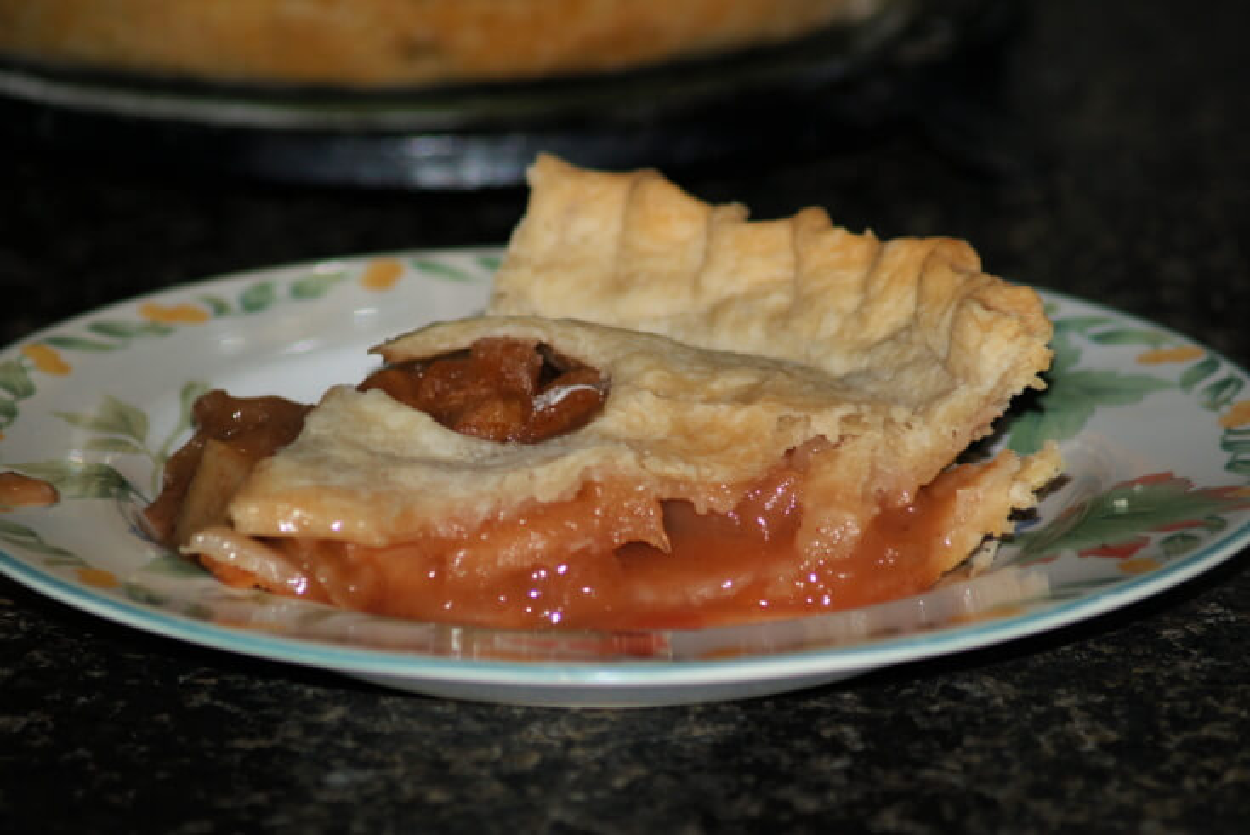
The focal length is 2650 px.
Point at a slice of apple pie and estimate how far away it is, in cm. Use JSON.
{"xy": [640, 429], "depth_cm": 37.0}
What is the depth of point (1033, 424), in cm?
40.2
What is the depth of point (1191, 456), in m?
0.38
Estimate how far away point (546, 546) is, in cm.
35.1
